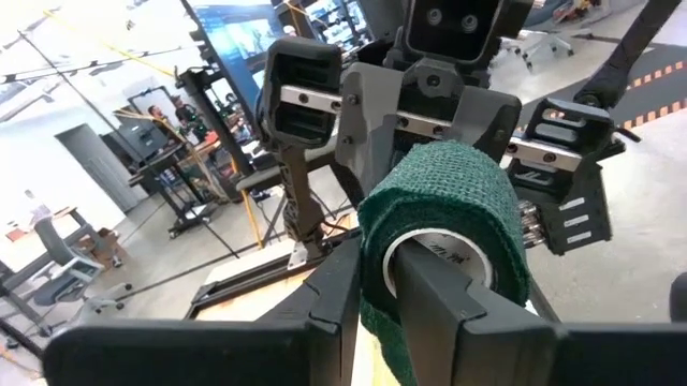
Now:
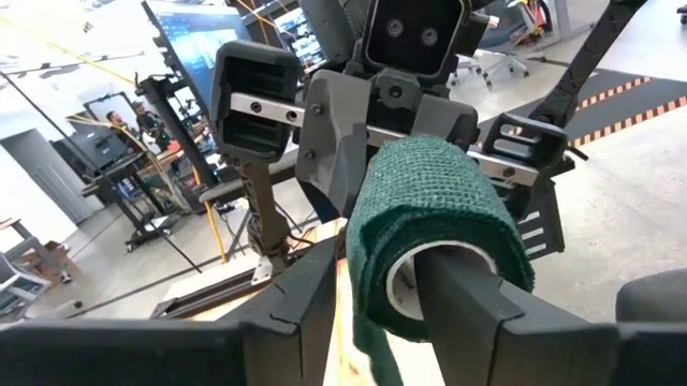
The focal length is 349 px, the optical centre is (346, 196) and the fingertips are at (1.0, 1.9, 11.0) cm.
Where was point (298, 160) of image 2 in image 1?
[337, 146]
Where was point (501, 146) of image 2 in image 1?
[543, 130]
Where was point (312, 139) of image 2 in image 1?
[350, 127]
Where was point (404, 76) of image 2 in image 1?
[441, 65]
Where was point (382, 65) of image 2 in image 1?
[422, 53]
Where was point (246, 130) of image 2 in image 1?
[296, 119]
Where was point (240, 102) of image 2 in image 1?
[289, 94]
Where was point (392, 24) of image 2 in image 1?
[431, 12]
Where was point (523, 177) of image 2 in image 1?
[565, 162]
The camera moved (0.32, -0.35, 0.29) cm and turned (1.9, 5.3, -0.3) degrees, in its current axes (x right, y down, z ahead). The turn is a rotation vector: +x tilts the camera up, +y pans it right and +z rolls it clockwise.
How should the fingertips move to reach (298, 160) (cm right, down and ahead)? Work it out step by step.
Same point in image 1: (337, 146)
Lens distortion: small
Corrected for the turn = (337, 146) rotated by (-1.9, -5.3, 0.3) degrees = (305, 157)
Shift in x = 305 - 298 = 7 px, too small to triangulate
Estimated depth ≈ 18.6 cm
Right of the camera = (x - centre x) * depth / focal length = (298 - 346) * 18.6 / 349 = -2.6 cm
Down from the camera = (y - centre y) * depth / focal length = (160 - 196) * 18.6 / 349 = -1.9 cm
Offset = (right, down, depth) - fingertips = (-2.6, -1.9, 18.6) - (1.0, 1.9, 11.0) = (-3.6, -3.8, 7.6) cm
Between the fingers? no
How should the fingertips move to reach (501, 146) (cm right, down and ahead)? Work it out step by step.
Same point in image 1: (543, 130)
Lens distortion: small
Corrected for the turn = (543, 130) rotated by (-1.9, -5.3, 0.3) degrees = (502, 146)
Shift in x = 502 - 501 = 1 px, too small to triangulate
Estimated depth ≈ 20.0 cm
Right of the camera = (x - centre x) * depth / focal length = (501 - 346) * 20.0 / 349 = 8.9 cm
Down from the camera = (y - centre y) * depth / focal length = (146 - 196) * 20.0 / 349 = -2.9 cm
Offset = (right, down, depth) - fingertips = (8.9, -2.9, 20.0) - (1.0, 1.9, 11.0) = (7.9, -4.8, 9.0) cm
Between the fingers? no
